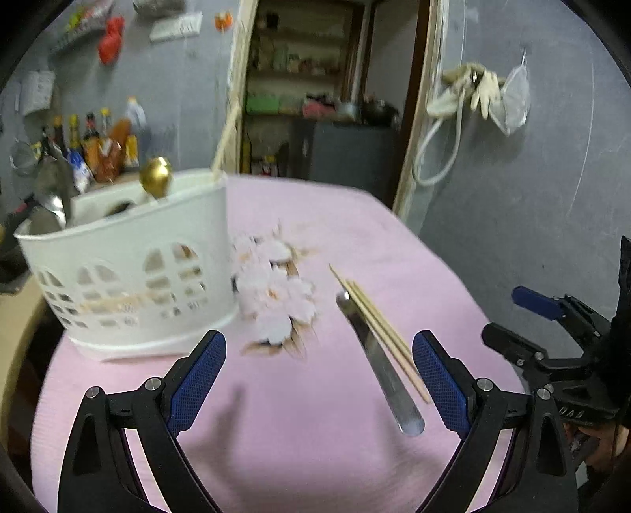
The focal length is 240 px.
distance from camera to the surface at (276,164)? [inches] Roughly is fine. It's 69 inches away.
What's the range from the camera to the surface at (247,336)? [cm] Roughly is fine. The depth is 19 centimeters.
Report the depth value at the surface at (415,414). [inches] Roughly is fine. 6 inches or so.
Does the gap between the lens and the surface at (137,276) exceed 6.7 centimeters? yep
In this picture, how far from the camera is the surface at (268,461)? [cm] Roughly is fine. Maybe 11 centimeters.
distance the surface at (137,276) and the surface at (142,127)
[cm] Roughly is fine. 70 centimeters or so.
